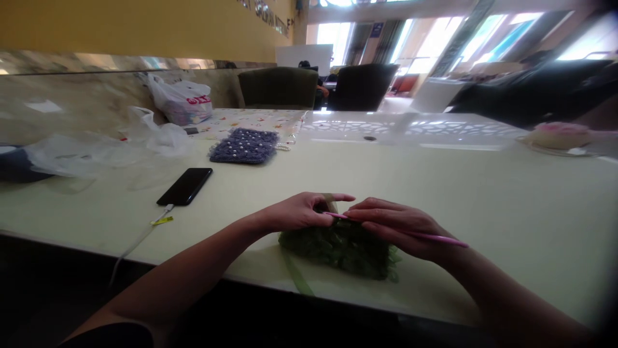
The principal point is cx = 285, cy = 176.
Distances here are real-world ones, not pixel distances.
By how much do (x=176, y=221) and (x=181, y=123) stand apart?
31.71 inches

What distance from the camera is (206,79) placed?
1.105 metres

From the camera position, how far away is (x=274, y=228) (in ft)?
0.671

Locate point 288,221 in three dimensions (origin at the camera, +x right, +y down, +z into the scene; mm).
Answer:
(4, 79, 200)

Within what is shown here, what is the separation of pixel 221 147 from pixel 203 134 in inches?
12.09

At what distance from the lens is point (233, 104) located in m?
1.591

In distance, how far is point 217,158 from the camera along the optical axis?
51.2 centimetres

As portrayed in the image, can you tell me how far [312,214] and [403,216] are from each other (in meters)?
0.103

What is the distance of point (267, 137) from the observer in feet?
2.020

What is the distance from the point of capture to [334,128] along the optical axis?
512.9cm

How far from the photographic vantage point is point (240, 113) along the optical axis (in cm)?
109.9

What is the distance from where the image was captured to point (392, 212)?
177 mm

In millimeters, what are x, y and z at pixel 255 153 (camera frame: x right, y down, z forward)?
(-100, -101, 494)

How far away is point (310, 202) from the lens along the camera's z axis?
0.719 ft

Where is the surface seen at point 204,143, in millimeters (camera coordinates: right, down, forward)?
(-353, -191, 650)
